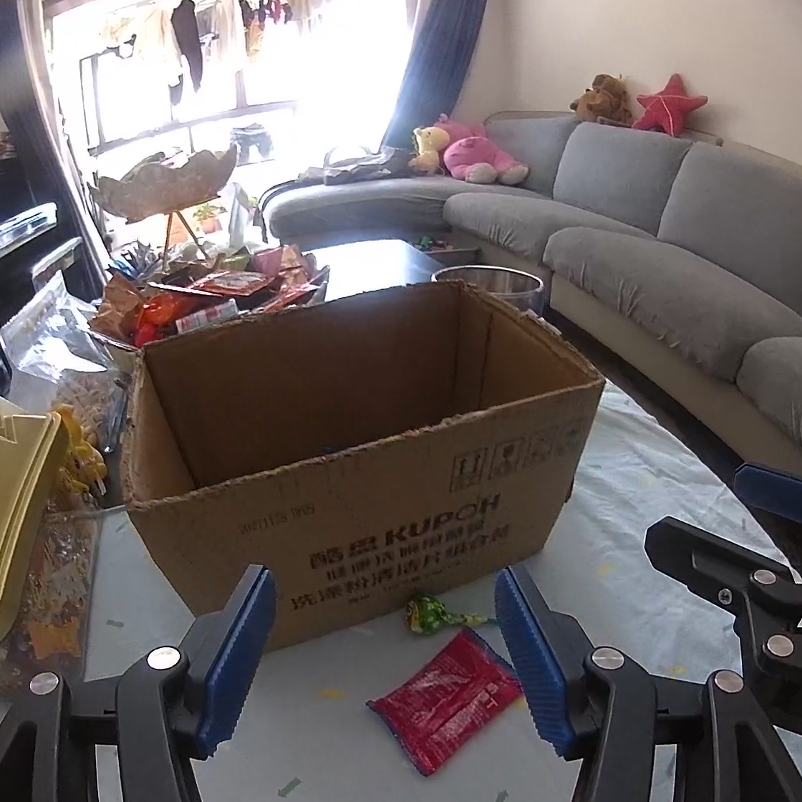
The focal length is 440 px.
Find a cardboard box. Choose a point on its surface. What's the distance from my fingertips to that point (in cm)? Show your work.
Where the fingertips would meet: pixel (383, 575), depth ≈ 13.1 cm
Cardboard box: pixel (384, 447), depth ≈ 16.9 cm
Ahead = object depth - fingertip depth = 16.9 - 13.1 = 3.8 cm
Right of the fingertips ≈ 0.0 cm
Down from the fingertips ≈ -4.0 cm
Total distance = sqrt(ahead^2 + right^2 + down^2) = sqrt(3.8^2 + 0.0^2 + (-4.0)^2) = 5.5 cm
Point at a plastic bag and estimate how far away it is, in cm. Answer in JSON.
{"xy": [61, 366], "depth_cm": 37.1}
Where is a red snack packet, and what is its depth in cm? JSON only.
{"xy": [467, 682], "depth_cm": 22.1}
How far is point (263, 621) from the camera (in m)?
0.100
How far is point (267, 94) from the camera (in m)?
2.809
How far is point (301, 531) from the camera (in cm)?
18.4
